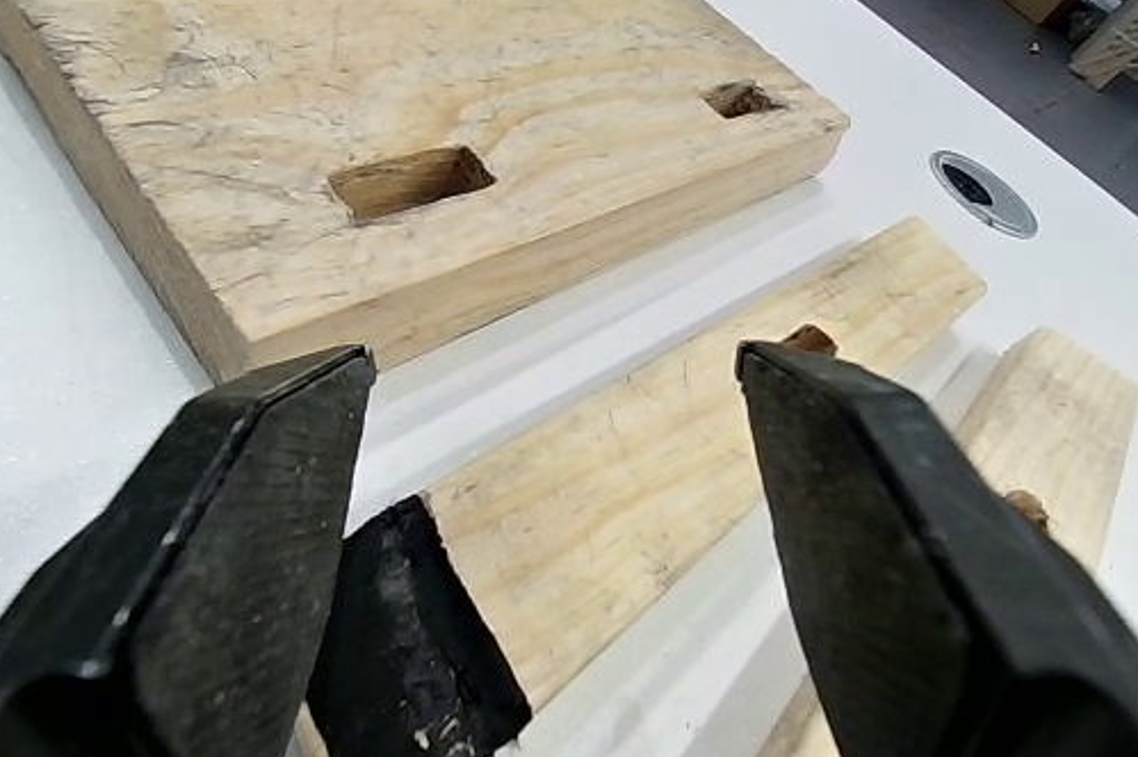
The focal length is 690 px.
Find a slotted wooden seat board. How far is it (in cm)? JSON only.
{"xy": [372, 128], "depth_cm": 15.3}
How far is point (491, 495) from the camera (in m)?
0.12
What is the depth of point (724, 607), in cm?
14.1
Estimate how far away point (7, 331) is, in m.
0.12
